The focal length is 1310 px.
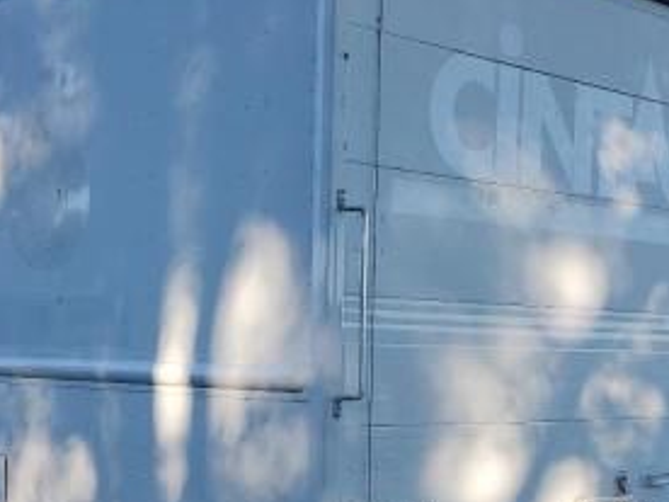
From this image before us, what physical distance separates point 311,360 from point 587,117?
156 cm

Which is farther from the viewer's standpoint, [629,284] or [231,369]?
[629,284]

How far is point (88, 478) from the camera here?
4766mm

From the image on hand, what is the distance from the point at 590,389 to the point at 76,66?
2.26 metres

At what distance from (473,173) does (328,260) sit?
0.75m

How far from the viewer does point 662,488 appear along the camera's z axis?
4981mm

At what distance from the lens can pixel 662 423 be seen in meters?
5.01

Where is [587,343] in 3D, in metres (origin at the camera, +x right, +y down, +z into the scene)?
(0.90, 0.33, 4.72)

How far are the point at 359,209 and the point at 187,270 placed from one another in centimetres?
73

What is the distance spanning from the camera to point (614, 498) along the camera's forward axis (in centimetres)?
477

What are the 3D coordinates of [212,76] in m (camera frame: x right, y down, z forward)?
(-0.40, -0.57, 4.37)

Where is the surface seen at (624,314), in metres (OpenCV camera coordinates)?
(1.07, 0.24, 4.89)

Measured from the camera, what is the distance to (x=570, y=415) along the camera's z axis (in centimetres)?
464

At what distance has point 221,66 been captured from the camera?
4.33 meters

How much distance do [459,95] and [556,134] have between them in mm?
502

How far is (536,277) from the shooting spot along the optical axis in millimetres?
4547

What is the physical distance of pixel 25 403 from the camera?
5146 mm

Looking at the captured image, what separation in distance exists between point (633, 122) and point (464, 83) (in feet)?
3.07

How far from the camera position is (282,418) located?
3.95m
